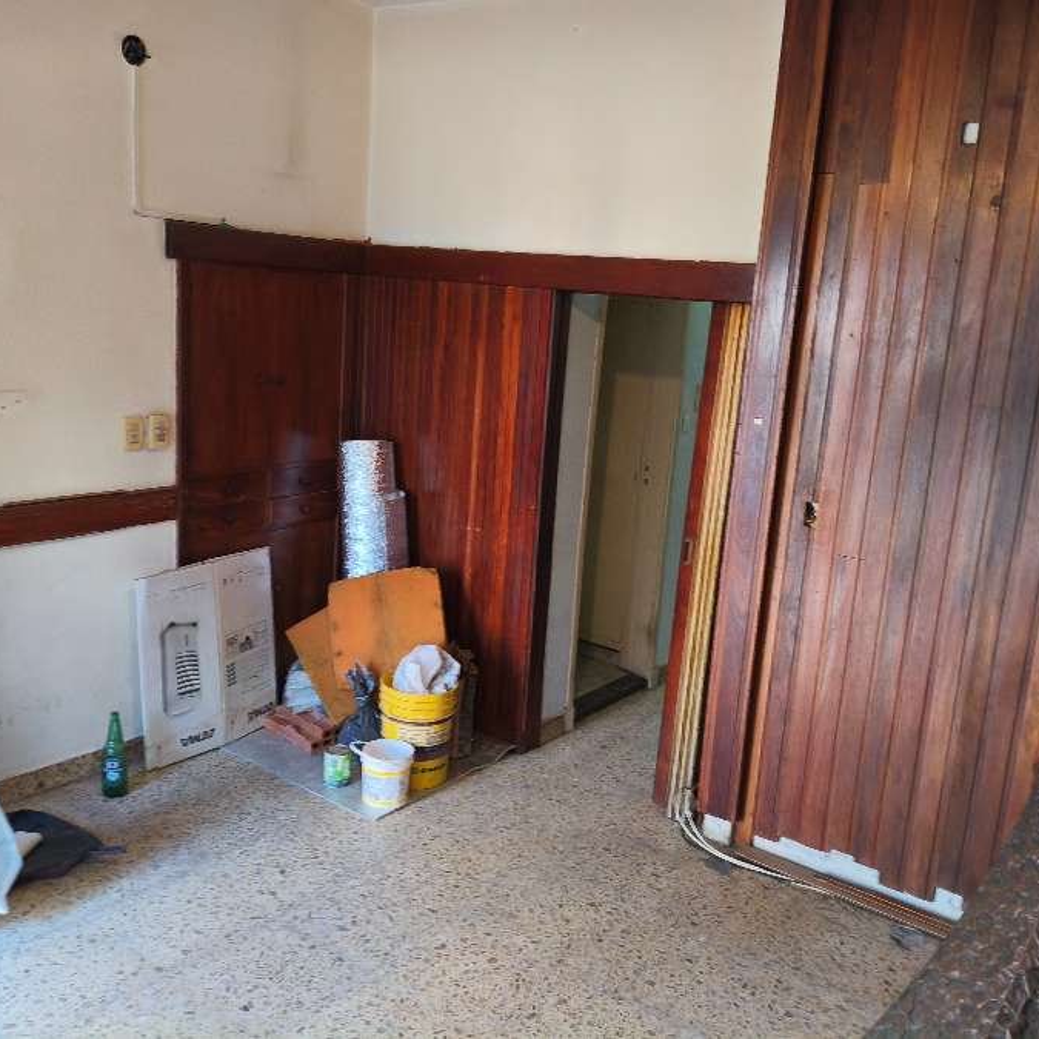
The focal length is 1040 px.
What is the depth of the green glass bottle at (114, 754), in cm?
366.4
